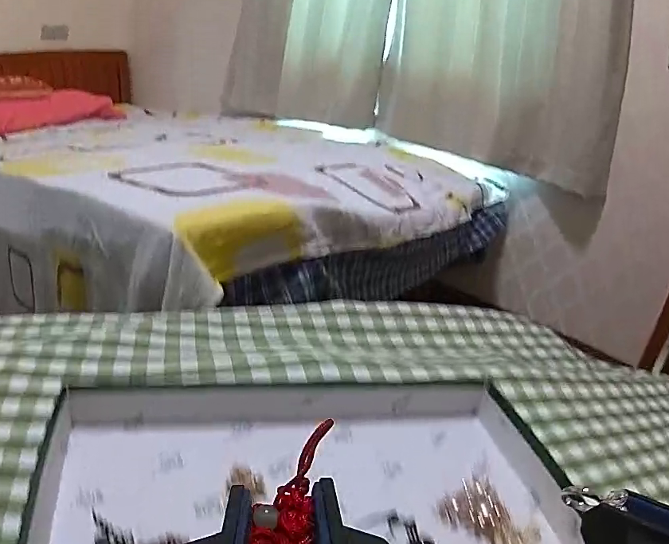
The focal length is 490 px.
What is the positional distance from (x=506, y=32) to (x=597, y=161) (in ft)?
1.752

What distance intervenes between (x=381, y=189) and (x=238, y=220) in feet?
1.964

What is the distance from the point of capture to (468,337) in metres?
0.587

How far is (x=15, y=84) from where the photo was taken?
1.746 metres

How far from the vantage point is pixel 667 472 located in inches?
14.39

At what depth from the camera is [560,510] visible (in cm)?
28.1

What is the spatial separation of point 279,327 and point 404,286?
719 millimetres

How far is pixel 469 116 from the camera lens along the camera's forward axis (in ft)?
5.428

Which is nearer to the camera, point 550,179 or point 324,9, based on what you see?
point 550,179

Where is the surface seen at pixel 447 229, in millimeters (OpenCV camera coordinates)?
(308, -122, 1312)

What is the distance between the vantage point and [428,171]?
153.3 cm

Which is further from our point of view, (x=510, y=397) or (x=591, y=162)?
(x=591, y=162)

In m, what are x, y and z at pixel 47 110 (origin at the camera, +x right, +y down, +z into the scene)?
(-1.195, -0.771, 1.783)

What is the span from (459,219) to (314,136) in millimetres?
699

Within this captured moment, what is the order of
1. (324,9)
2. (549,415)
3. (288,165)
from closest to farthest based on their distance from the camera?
(549,415), (288,165), (324,9)

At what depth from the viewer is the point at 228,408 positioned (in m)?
0.330

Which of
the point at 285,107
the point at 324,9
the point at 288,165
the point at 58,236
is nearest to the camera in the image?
the point at 58,236

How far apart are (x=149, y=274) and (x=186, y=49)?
2.253 meters

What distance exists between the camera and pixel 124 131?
150.2 centimetres

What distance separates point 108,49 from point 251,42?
1.074 metres

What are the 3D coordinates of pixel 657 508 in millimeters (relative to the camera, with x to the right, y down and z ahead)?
(123, 77, 136)

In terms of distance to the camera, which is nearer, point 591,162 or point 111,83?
point 591,162

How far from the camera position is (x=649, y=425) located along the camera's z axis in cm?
44.1
